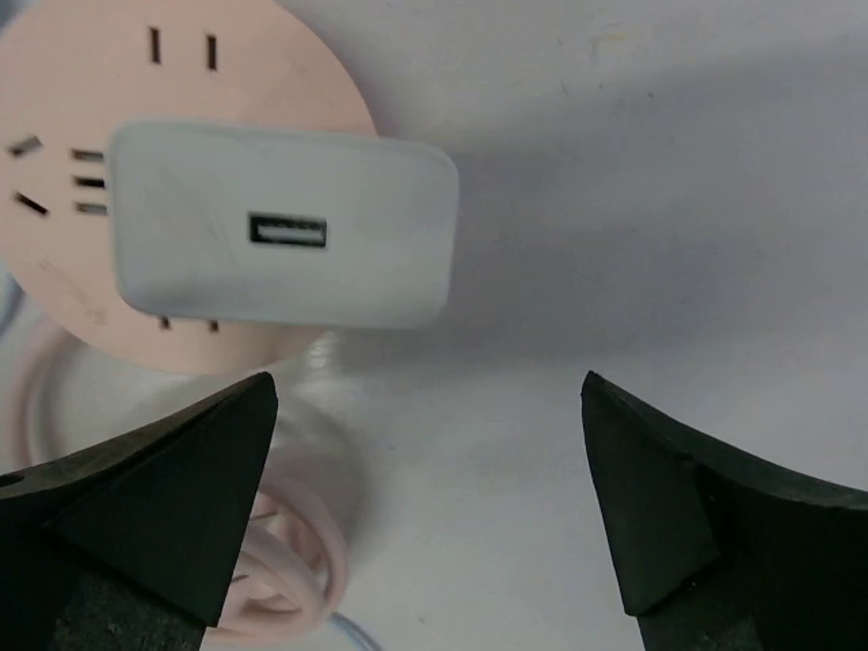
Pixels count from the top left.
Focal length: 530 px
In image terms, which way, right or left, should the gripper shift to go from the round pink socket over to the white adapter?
Right.
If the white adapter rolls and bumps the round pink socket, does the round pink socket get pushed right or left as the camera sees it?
Left.
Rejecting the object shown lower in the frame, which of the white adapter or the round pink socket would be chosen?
The round pink socket.
